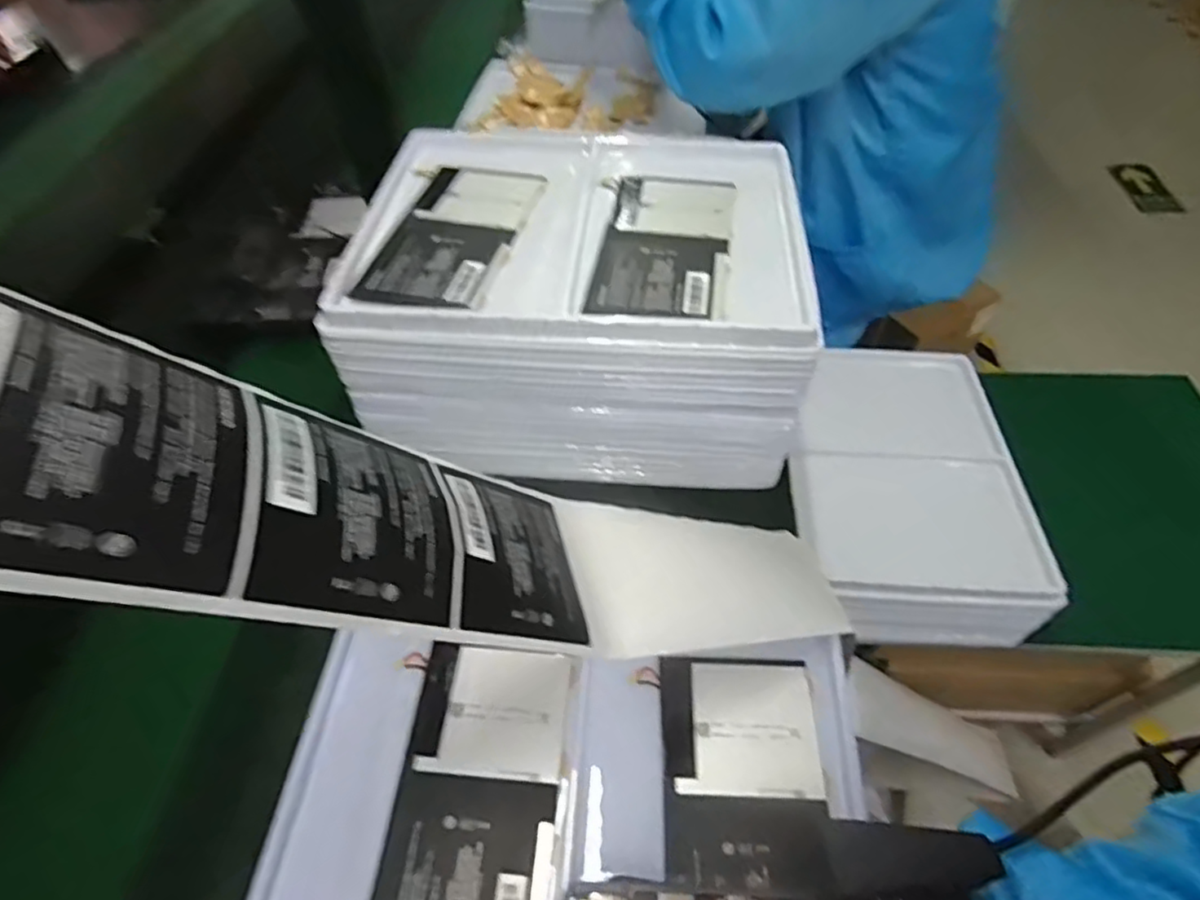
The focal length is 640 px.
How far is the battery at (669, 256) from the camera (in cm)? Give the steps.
Edges: (583, 311), (734, 187)
Physical size ≈ 14.2 cm
Size in the image = √((734 − 583)² + (311 − 187)²) = 195 px
Distance from the camera = focal length × physical size / size in the image = 640 × 14.2 / 195 = 46.6 cm
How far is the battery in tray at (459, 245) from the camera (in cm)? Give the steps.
Edges: (350, 296), (545, 181)
Physical size ≈ 16.9 cm
Size in the image = √((545 − 350)² + (296 − 181)²) = 226 px
Distance from the camera = focal length × physical size / size in the image = 640 × 16.9 / 226 = 47.9 cm
